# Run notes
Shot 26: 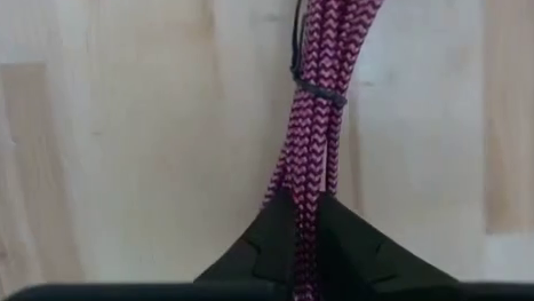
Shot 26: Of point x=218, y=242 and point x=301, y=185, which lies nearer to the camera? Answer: point x=301, y=185
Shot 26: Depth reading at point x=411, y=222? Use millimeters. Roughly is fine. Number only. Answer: 127
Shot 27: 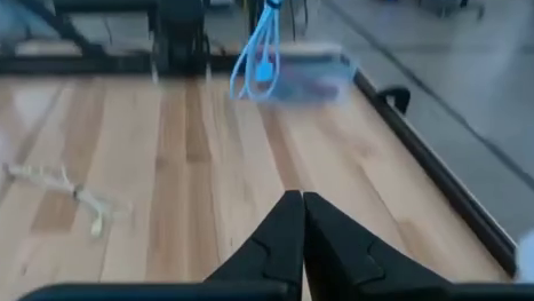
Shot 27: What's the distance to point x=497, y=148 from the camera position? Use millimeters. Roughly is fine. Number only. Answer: 2250
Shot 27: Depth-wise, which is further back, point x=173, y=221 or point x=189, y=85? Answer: point x=189, y=85
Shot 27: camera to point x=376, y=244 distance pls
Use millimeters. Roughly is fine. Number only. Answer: 72
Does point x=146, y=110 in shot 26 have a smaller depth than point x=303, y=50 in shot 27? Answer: yes
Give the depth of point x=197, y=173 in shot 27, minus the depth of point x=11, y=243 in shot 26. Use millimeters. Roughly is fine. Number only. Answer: 401
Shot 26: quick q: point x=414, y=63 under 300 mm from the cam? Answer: yes
